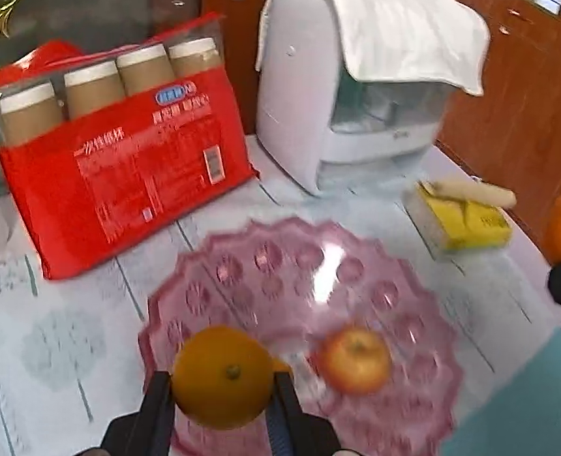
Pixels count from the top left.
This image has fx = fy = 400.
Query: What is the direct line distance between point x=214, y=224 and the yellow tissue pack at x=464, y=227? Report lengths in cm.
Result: 32.0cm
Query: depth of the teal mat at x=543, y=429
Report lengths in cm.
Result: 35.2cm
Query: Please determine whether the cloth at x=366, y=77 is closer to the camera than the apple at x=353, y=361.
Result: no
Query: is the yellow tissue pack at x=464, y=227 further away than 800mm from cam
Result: no
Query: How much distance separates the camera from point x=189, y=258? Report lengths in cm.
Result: 35.0cm
